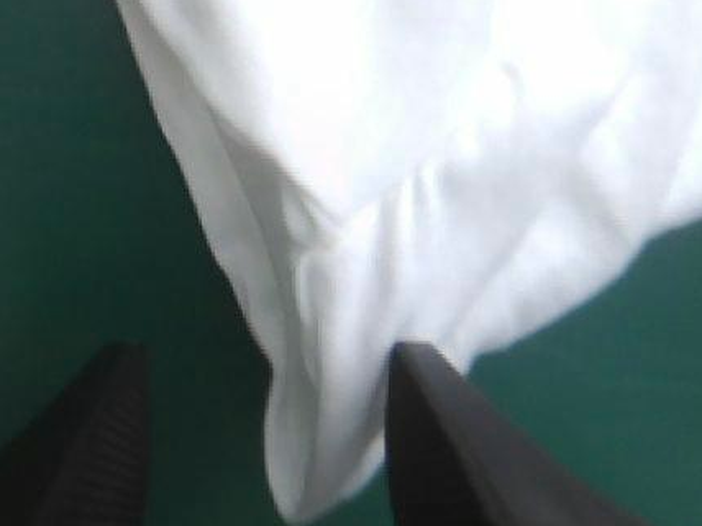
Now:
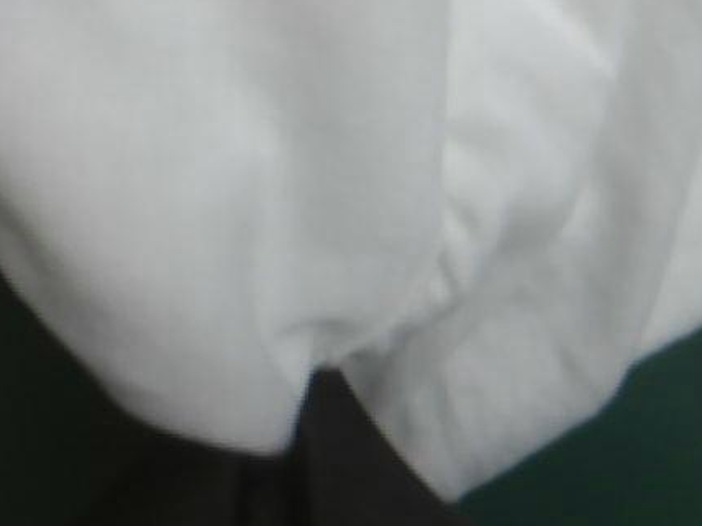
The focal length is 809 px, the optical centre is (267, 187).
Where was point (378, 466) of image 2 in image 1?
on the gripper
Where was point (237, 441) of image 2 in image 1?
moved
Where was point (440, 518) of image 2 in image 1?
on the gripper
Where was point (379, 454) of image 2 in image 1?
on the gripper
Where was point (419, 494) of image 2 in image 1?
on the gripper
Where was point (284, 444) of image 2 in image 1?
on the gripper
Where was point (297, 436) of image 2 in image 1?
on the gripper
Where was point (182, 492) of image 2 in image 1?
on the gripper
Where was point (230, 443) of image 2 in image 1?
moved
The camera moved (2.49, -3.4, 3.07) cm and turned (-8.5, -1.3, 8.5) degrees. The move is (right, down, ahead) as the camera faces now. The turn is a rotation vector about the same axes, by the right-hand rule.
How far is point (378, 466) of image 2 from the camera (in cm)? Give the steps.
In image 1: it moves with the camera, so can't triangulate
Estimated depth ≈ 8.3 cm
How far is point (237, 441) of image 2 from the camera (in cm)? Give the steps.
In image 1: it moved, so can't triangulate
Estimated depth ≈ 8.9 cm
